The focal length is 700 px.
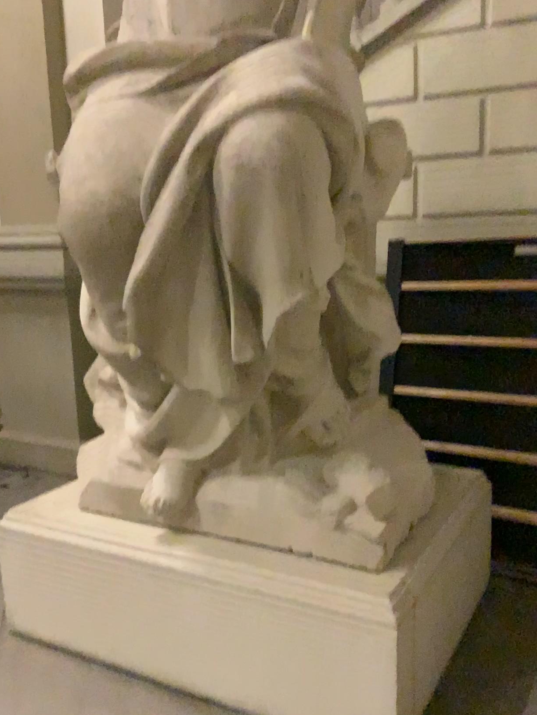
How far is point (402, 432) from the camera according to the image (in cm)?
271

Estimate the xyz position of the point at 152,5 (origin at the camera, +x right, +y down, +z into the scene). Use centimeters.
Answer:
(-38, -116, 232)

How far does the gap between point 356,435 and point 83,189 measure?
3.68ft

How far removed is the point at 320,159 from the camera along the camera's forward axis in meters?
1.89

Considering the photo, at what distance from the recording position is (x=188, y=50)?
7.17 ft

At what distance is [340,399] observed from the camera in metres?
2.39

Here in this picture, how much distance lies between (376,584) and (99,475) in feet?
3.75

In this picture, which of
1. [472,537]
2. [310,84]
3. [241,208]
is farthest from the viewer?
[472,537]

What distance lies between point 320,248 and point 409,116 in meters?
2.13

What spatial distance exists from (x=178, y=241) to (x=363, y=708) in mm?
1414

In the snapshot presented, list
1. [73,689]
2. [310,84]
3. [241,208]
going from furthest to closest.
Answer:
[73,689]
[310,84]
[241,208]

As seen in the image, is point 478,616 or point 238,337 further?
point 478,616

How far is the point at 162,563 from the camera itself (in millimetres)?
2306

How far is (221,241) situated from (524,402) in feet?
6.09

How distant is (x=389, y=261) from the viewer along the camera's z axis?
342cm

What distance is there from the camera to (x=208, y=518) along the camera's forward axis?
2.37 metres

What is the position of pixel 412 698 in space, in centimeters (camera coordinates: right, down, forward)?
(43, 102, 209)

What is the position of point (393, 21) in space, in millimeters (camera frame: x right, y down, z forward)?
(637, -1721, 3584)

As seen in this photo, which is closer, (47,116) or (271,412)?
(271,412)

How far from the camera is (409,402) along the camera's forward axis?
331 cm

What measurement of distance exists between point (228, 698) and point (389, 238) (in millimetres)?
2213

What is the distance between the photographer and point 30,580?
2.66 metres
